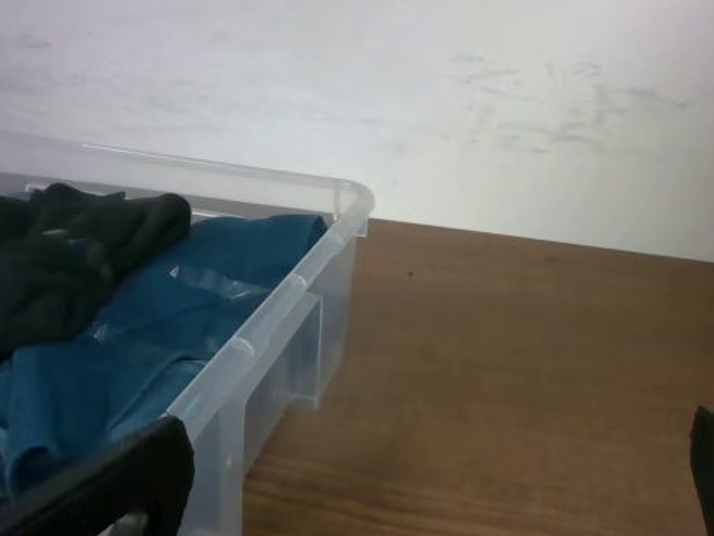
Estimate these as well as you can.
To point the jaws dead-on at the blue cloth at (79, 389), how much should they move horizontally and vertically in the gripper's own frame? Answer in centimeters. Left: 14.7 cm, then down: 6.2 cm
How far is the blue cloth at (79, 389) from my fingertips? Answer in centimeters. About 18.3 cm
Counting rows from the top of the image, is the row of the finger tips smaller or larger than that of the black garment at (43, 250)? Larger
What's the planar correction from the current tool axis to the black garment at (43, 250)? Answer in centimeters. Left: 19.6 cm, then down: 2.4 cm
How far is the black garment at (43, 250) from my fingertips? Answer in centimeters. About 25.1 cm
